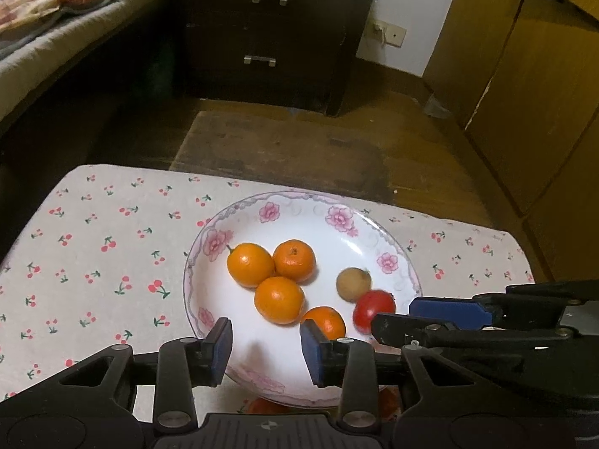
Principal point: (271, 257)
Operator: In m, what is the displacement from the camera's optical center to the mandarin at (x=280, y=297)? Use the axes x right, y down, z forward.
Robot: (0.008, 0.030, 0.217)
